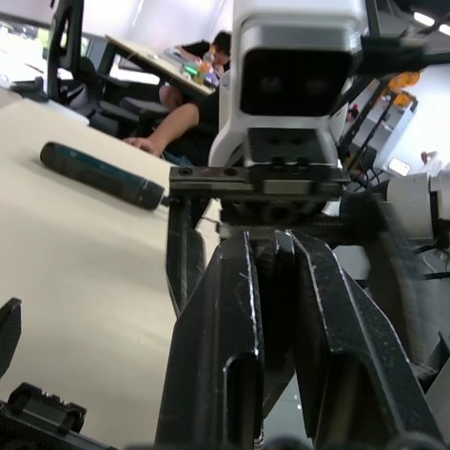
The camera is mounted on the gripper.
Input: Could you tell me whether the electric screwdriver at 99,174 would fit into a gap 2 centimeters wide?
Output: No.
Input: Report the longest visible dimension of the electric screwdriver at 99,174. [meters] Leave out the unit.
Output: 0.169
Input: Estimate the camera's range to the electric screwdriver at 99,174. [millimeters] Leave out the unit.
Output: 501
